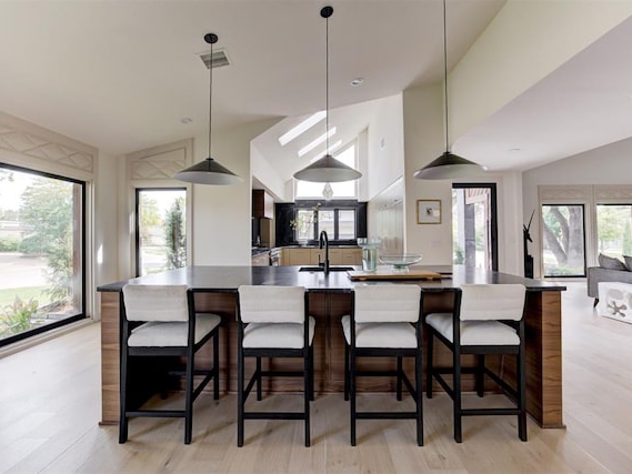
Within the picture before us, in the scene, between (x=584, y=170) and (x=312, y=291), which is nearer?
(x=312, y=291)

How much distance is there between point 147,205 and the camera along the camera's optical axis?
208 inches

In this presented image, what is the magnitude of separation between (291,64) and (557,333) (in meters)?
3.49

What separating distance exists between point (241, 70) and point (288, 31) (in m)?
0.78

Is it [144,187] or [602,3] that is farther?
[144,187]

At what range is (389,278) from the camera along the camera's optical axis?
2290 mm

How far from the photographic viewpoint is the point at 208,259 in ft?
16.5

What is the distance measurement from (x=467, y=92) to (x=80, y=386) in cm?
513

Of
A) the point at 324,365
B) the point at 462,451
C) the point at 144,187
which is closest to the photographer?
the point at 462,451

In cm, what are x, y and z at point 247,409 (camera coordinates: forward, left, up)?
(227, 49, -124)

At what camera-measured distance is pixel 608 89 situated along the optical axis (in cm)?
263

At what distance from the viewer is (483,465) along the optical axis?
65.4 inches

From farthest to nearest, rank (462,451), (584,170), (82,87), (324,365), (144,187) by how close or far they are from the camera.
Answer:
(584,170), (144,187), (82,87), (324,365), (462,451)

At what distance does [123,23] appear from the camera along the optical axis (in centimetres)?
258

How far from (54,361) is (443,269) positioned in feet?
12.8

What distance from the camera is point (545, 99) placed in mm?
2897

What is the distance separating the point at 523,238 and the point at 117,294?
23.6ft

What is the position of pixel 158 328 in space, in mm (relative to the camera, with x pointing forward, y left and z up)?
(1992, 983, -570)

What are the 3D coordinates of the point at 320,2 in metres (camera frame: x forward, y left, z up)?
(2.69, -0.04, 2.01)

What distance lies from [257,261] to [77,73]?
3.41 meters

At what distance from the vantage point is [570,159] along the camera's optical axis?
24.6 ft

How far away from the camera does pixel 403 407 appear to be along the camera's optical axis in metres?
2.22
